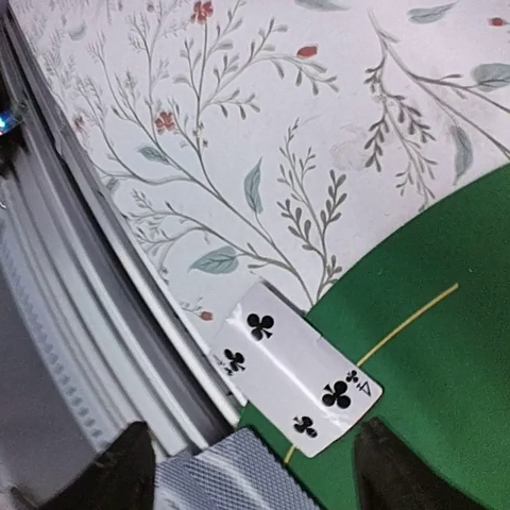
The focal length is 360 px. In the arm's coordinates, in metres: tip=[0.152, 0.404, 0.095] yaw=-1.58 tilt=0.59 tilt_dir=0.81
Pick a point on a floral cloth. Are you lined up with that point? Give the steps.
Floral cloth: pixel (264, 137)
Going straight down, the gripper lands at: (330, 349)
Gap right in the picture ≈ -0.034 m
Gap up in the picture ≈ 0.107 m
Picture right, in the arm's axes = (cos(yaw), sin(yaw)) = (cos(-1.58), sin(-1.58)) = (-0.009, -1.000)
Picture up, in the arm's axes = (-sin(yaw), cos(yaw)) = (1.000, -0.009)
Move = gap right · picture right + gap up · picture up = -0.034 · (-0.009, -1.000) + 0.107 · (1.000, -0.009) = (0.107, 0.033) m
Target = tip + move = (0.152, 0.404) + (0.107, 0.033) = (0.259, 0.437) m
Length of the move = √(0.107² + 0.033²) = 0.112 m
Lined up (within 0.02 m)? 0.112 ≥ 0.02, so no
